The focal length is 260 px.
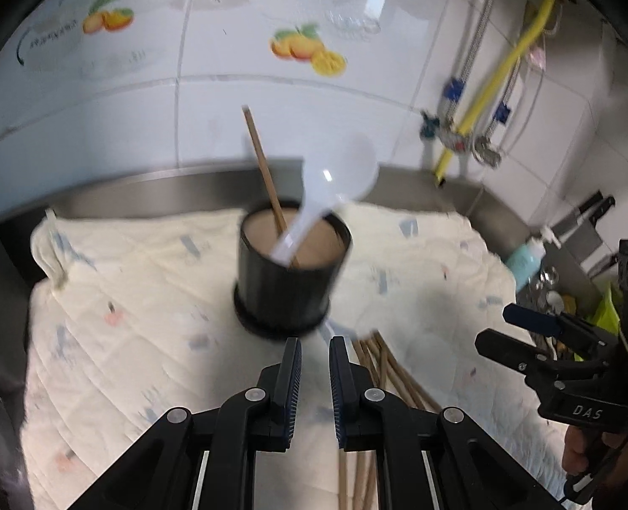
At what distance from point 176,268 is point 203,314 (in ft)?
0.259

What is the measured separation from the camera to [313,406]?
0.219 m

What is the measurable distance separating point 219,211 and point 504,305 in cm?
50.1

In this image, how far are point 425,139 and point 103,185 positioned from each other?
495mm

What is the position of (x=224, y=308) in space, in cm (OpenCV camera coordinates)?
(-10.1, 6.0, 27.7)

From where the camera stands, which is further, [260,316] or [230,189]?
[230,189]

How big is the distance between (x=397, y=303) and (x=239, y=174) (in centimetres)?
26.7

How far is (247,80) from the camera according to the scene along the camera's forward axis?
0.808 feet

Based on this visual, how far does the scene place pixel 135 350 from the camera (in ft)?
0.691

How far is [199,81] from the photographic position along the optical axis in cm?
22.3

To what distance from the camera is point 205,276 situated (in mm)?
303

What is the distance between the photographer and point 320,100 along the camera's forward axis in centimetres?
29.7

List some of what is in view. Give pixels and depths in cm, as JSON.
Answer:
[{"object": "teal bottle", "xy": [524, 258], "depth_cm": 41.0}, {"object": "white plastic spoon", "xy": [336, 181], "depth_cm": 25.4}, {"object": "black round utensil holder", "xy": [292, 274], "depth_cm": 20.2}, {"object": "pale patterned cloth", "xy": [146, 300], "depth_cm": 25.6}]

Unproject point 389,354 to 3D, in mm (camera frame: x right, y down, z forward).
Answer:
(85, 110, 268)

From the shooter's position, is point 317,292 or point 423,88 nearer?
point 317,292

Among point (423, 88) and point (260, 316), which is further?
point (423, 88)

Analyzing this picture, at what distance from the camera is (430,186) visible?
45.8 centimetres

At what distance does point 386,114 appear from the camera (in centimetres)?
34.5
